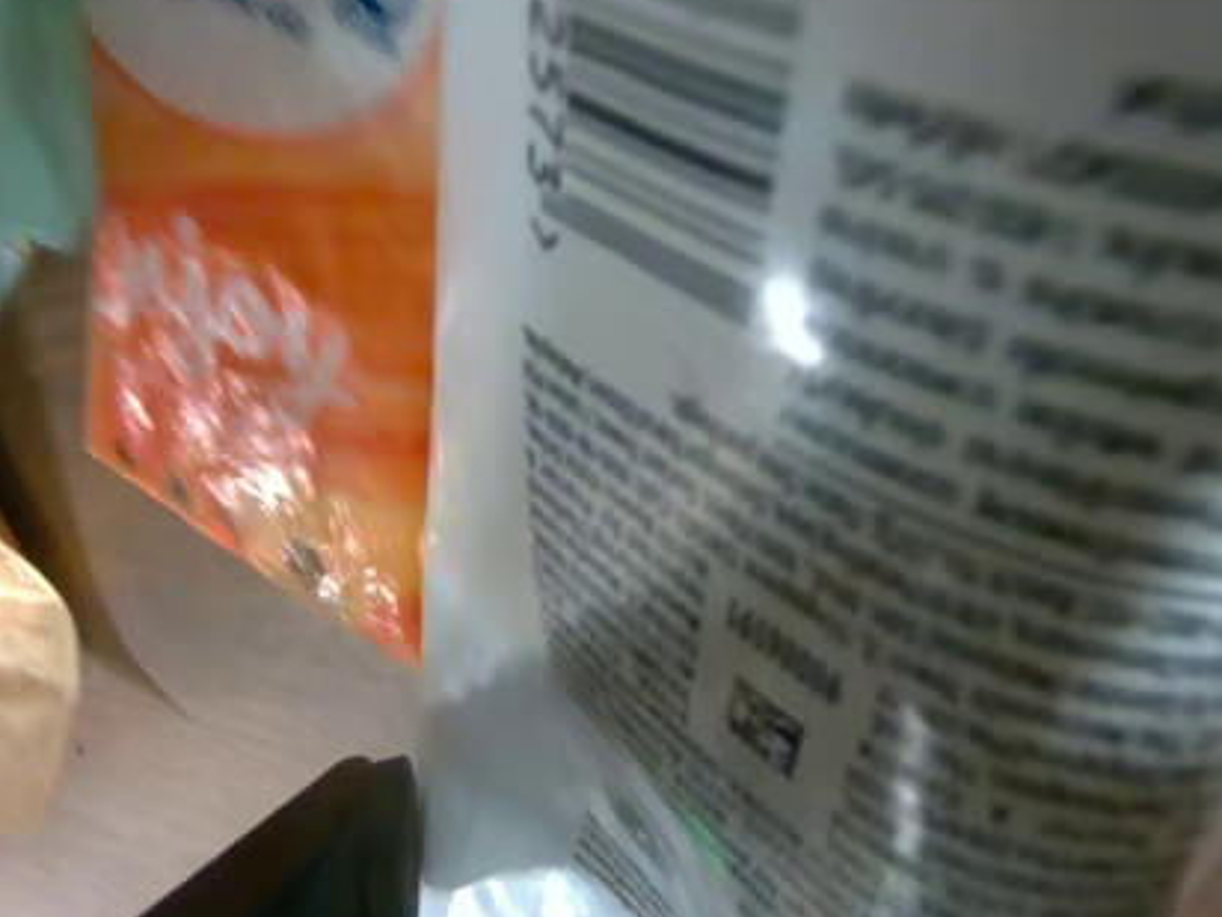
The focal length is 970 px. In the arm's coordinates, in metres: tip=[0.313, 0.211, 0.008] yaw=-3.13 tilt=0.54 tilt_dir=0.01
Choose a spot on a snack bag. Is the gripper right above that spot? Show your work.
Snack bag: at (327, 170)
Going straight down, the gripper lands at: (736, 713)
Error right in the picture: about -0.029 m
Error up in the picture: about 0.059 m
Picture right, in the arm's axes = (cos(yaw), sin(yaw)) = (cos(-3.13), sin(-3.13)) = (-1.000, -0.012)
Picture up, in the arm's axes = (-sin(yaw), cos(yaw)) = (0.012, -1.000)
Move = error right * picture right + error up * picture up = -0.029 * (-1.000, -0.012) + 0.059 * (0.012, -1.000) = (0.030, -0.059) m
New position = tip + move = (0.313, 0.211) + (0.030, -0.059) = (0.343, 0.152) m
Length of the move = sqrt(0.030^2 + (-0.059)^2) = 0.066 m
Lined up (within 0.02 m)? 0.066 >= 0.02, so no
